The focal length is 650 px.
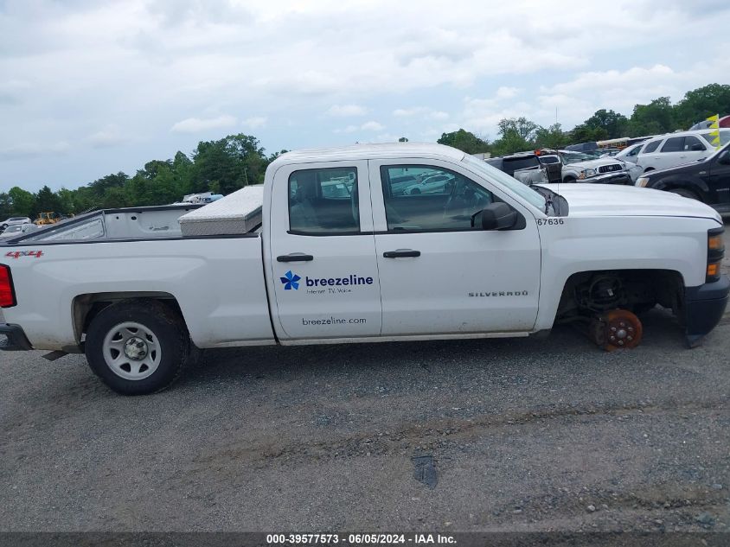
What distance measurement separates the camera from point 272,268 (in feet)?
16.9

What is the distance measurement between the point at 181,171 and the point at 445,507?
5881cm

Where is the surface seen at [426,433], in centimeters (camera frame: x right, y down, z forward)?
(42, 108, 437)

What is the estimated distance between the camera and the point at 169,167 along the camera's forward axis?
7458 centimetres

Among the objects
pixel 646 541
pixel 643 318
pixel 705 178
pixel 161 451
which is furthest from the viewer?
pixel 705 178

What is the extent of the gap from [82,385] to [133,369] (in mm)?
824

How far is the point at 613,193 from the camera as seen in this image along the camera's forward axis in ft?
19.4

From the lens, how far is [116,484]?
13.7 ft

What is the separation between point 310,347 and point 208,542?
2.95m

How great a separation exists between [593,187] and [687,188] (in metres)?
5.96

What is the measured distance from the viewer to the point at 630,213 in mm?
5112

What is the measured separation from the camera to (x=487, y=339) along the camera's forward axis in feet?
19.7

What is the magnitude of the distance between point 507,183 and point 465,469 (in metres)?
2.52

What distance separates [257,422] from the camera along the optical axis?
482 centimetres

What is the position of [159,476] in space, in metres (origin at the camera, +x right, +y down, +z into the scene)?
(-1.33, 1.32, 4.21)

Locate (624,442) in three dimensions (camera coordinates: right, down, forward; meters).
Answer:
(1.61, 1.05, 4.01)

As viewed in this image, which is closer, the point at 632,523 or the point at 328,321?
the point at 632,523

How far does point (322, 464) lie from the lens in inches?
162

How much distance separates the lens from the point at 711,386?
15.2 feet

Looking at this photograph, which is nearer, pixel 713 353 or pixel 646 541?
pixel 646 541

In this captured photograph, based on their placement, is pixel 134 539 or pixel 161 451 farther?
pixel 161 451

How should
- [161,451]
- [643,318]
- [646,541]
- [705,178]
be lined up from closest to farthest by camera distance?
[646,541] < [161,451] < [643,318] < [705,178]

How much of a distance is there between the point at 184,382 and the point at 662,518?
4.00 meters
